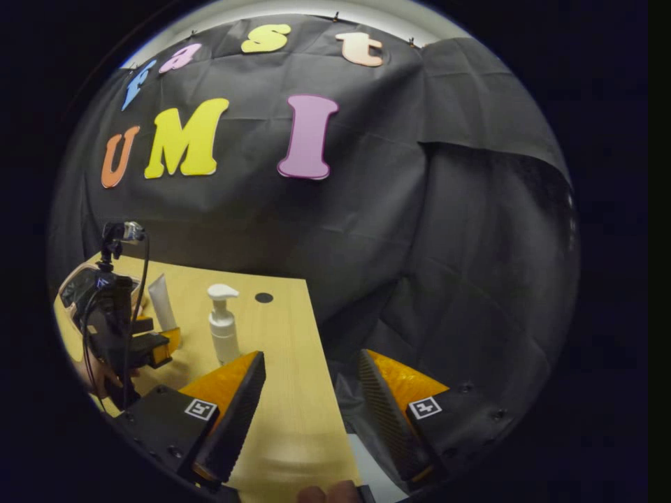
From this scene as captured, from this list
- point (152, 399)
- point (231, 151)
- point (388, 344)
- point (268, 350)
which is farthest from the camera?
point (388, 344)

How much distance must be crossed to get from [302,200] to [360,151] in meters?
0.29

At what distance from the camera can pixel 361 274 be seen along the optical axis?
35.75 inches

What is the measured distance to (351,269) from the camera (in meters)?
0.89

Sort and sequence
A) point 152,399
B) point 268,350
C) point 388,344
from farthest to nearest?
point 388,344, point 268,350, point 152,399

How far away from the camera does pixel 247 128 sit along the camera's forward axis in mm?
631

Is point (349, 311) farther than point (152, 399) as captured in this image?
Yes

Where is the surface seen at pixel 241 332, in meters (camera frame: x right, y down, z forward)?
(-0.229, 0.223, 0.498)

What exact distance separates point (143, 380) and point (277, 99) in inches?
38.12

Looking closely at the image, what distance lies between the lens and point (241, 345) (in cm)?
45.2

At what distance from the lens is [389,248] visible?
0.90 meters

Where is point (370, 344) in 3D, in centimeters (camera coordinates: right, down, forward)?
(17.7, 49.2, 100.6)

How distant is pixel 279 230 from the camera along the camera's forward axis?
30.84 inches

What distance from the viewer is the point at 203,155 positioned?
0.63 meters

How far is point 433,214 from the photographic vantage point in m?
0.78

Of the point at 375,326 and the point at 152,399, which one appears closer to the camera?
the point at 152,399

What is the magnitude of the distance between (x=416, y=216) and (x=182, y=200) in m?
0.88

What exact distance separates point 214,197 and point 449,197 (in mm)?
802

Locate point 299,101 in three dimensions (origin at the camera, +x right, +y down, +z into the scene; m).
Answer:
(-0.101, -0.591, 0.624)

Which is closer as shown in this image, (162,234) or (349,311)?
(162,234)

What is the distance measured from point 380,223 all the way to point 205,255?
66.6 cm

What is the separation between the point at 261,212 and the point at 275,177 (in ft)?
0.47

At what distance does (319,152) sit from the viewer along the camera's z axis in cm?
70.7
